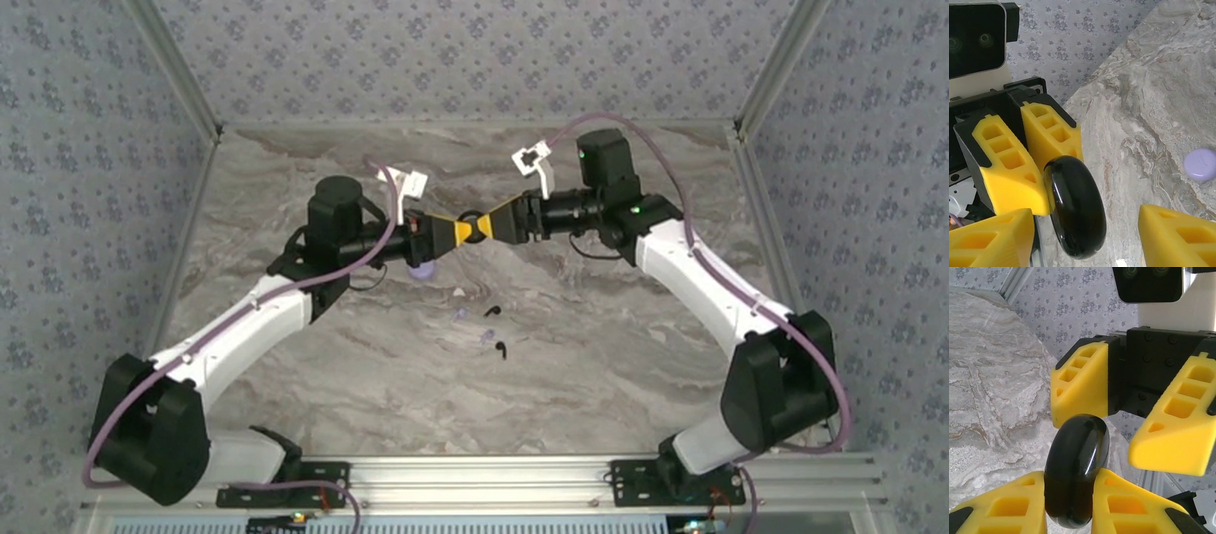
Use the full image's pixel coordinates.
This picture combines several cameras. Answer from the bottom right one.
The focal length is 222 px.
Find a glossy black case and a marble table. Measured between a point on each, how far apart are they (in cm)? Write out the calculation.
Glossy black case: at (1076, 470), depth ≈ 7.7 cm
Marble table: at (949, 379), depth ≈ 39.6 cm
Difference across the image ≈ 22.1 cm
Depth difference = 39.6 − 7.7 = 31.9 cm
Straight-line distance = √(difference across the image² + depth difference²) = √(22.1² + 31.9²) = 38.8 cm
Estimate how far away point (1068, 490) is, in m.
0.08
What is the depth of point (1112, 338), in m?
0.15
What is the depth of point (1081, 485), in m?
0.08
